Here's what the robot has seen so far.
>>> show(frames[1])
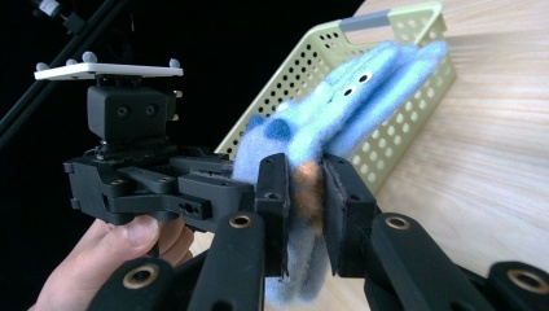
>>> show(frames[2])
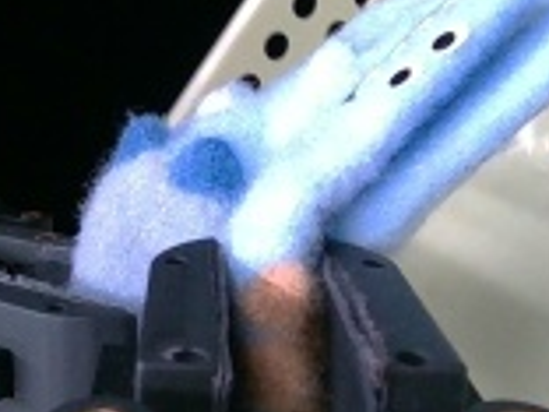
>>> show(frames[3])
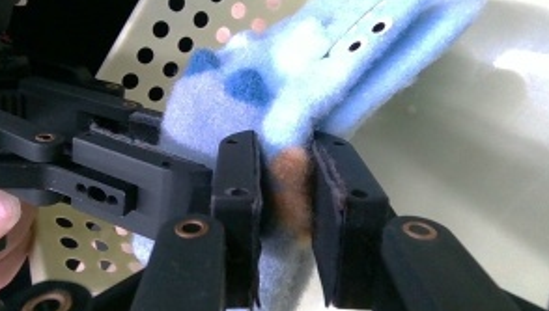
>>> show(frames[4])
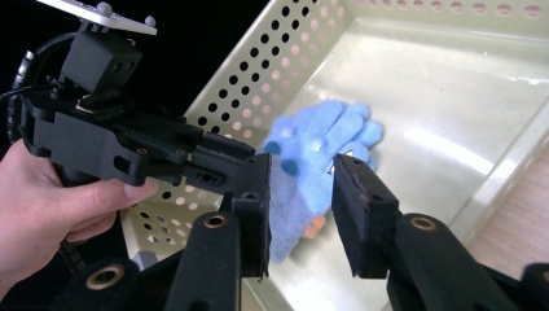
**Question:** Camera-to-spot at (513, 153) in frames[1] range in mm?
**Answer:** 220 mm

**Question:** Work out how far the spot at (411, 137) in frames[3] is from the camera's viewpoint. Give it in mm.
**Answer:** 174 mm

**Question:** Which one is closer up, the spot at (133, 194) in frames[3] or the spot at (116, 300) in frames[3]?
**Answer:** the spot at (116, 300) in frames[3]

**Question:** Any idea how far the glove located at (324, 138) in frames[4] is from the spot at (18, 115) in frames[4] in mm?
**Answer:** 195 mm

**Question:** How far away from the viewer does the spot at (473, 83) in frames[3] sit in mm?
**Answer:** 163 mm

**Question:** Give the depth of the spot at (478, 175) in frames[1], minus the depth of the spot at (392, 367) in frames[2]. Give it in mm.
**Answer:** 161 mm

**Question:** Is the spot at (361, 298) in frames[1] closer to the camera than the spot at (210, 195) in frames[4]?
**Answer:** yes

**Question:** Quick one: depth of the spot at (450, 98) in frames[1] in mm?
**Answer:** 286 mm

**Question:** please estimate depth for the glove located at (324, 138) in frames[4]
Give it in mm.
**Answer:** 221 mm

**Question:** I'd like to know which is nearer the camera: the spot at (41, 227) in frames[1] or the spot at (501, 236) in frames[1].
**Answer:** the spot at (501, 236) in frames[1]

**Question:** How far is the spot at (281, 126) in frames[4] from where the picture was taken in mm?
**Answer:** 253 mm

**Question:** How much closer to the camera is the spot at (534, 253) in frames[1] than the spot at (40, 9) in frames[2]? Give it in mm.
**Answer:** 535 mm

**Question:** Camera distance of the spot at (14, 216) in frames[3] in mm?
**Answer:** 122 mm

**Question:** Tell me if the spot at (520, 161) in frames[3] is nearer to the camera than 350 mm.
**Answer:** yes

